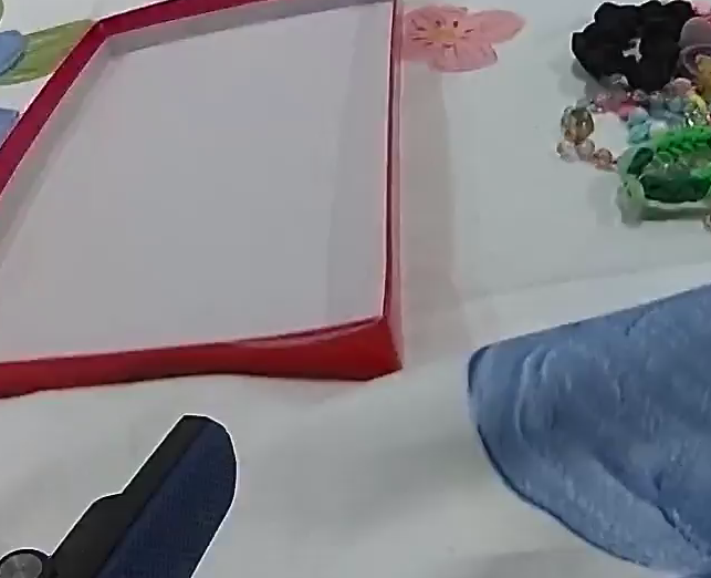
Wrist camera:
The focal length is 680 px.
Q: Point column 676, row 147 or point column 135, row 430: which one is nearer the camera? Reply in plain English.
A: Going with point column 135, row 430.
Q: farther from camera: point column 369, row 379 or point column 540, row 137? Reply in plain English.
A: Point column 540, row 137 lies farther out.
Q: How far away from the viewer does point column 398, row 166 sit? Reply in plain English.
A: Maybe 0.288 meters.
